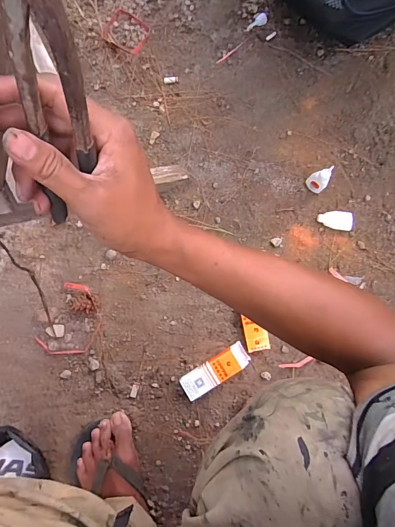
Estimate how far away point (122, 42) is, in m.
0.624
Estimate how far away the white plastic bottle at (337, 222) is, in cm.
61.1
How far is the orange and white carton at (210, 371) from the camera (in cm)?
59.7
